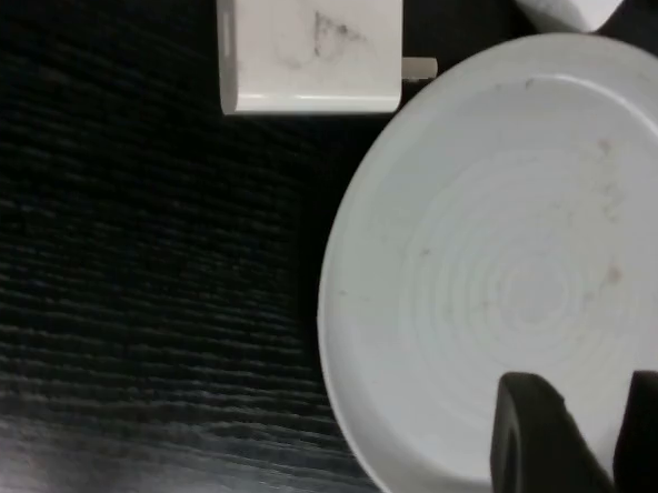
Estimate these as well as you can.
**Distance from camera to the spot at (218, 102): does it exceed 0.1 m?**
yes

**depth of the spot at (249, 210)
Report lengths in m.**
0.230 m

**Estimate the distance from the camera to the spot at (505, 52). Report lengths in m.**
0.243 m

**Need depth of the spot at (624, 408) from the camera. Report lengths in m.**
0.286 m

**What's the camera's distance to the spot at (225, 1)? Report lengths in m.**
0.212 m

